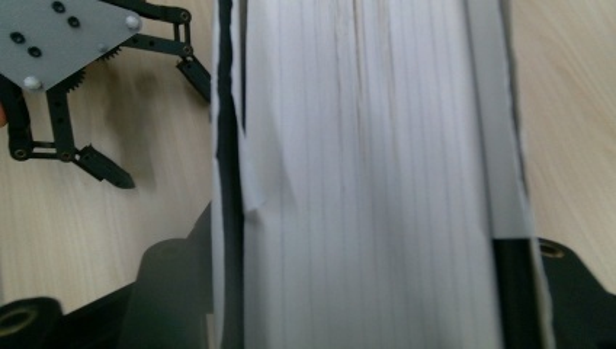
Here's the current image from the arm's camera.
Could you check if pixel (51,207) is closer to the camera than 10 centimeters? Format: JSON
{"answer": false}
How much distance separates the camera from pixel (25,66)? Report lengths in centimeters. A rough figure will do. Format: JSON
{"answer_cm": 14}
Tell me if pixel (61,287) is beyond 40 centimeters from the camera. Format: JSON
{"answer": false}
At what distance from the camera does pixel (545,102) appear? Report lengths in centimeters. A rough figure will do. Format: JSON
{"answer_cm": 27}
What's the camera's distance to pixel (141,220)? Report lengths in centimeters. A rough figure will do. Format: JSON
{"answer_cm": 25}
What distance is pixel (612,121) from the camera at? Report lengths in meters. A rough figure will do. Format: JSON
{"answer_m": 0.27}
